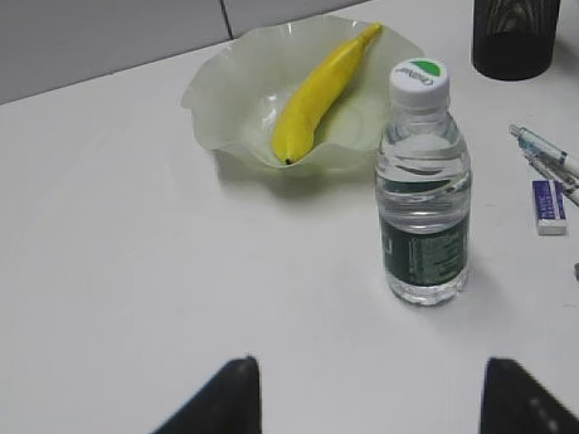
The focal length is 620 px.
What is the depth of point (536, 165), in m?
0.52
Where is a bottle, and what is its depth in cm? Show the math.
Pixel: (423, 183)
Edge pixels: (377, 179), (470, 183)
Size in the image = sqrt((470 - 377)^2 + (183 - 179)^2) = 93 px
Real size: about 5.5 cm
Distance from the camera = focal length * real size / size in the image = 620 * 5.5 / 93 = 36.7 cm
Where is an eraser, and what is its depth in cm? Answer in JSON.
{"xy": [549, 208], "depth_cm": 46.9}
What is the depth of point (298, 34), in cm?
60.2
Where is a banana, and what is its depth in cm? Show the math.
Pixel: (320, 89)
Edge pixels: (306, 78), (337, 96)
Size in the image = sqrt((337 - 306)^2 + (96 - 78)^2) = 36 px
Real size: about 3.2 cm
Distance from the camera = focal length * real size / size in the image = 620 * 3.2 / 36 = 55.1 cm
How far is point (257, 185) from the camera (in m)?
0.53
